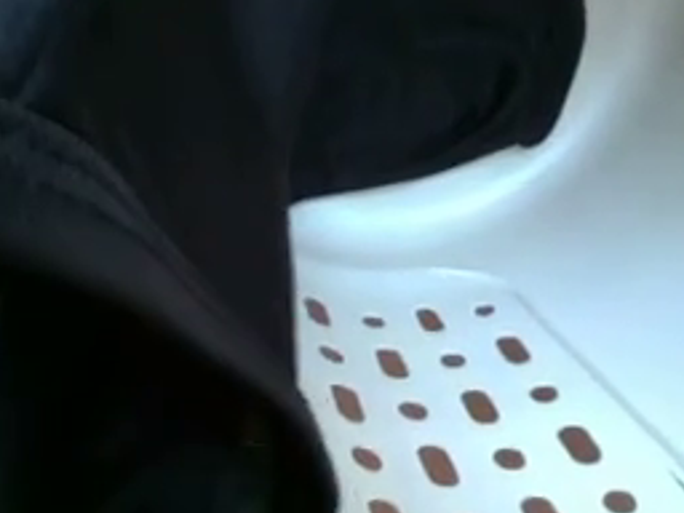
<question>Is point (386,273) at less than 700 mm from the camera? (Y/N)</question>
<answer>Y.</answer>
<question>Is point (613,225) at less than 900 mm from the camera? (Y/N)</question>
<answer>Y.</answer>
<question>Is point (375,102) at less than 250 mm from the camera? (Y/N)</question>
<answer>N.</answer>
<question>Is point (452,434) at less than 200 mm from the camera? (Y/N)</question>
<answer>N.</answer>
<question>Is point (476,354) at less than 600 mm from the camera? (Y/N)</question>
<answer>Y.</answer>
